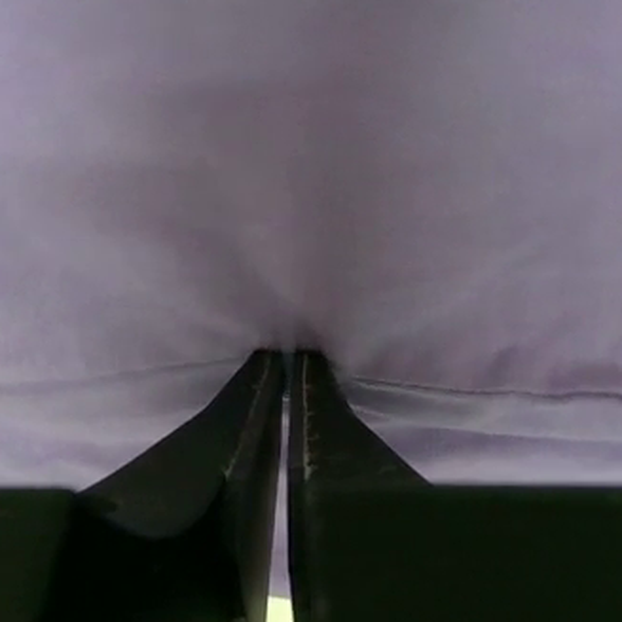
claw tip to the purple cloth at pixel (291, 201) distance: 4 cm
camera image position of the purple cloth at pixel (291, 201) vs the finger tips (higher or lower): higher
